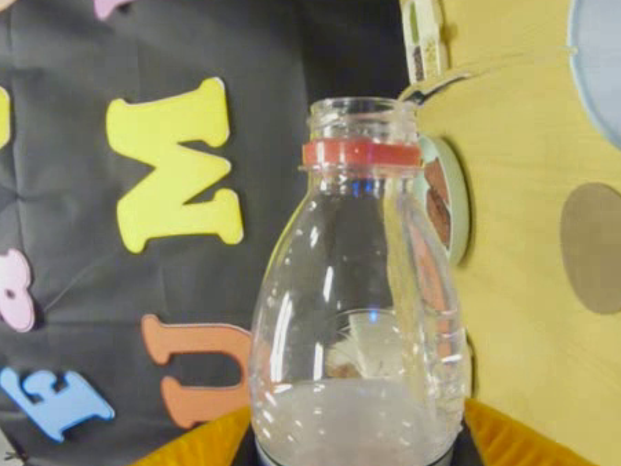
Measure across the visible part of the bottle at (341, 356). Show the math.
Physical size ≈ 5.5 cm
Edge pixels: (247, 366), (465, 344)
Size in the image = √((465 - 247)² + (366 - 344)²) = 219 px
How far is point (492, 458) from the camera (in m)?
0.100
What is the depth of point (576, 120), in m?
0.296
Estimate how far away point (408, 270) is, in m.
0.103
